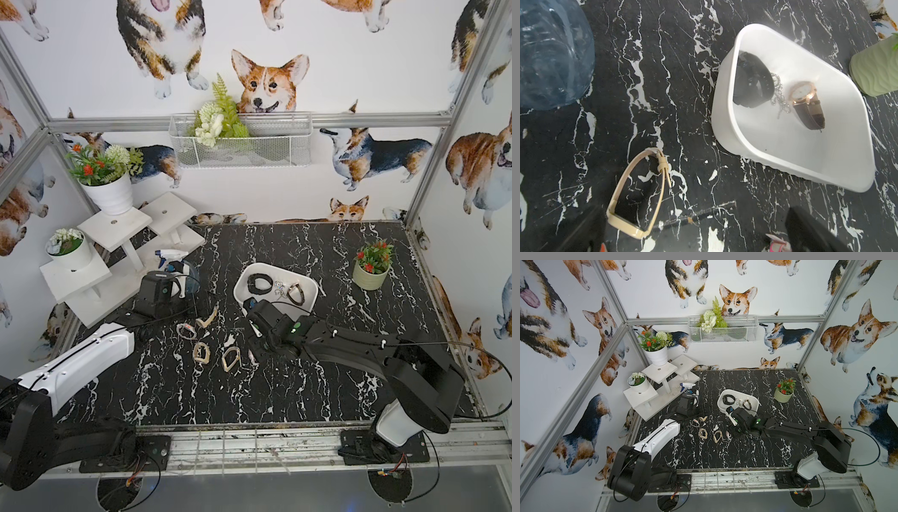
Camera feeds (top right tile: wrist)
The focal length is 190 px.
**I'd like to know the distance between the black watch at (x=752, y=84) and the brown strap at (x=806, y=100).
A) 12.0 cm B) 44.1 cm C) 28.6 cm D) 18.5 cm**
A)

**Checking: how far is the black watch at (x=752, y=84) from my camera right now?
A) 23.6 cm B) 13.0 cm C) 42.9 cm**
A)

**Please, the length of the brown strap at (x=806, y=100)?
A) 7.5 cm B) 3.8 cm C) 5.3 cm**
A)

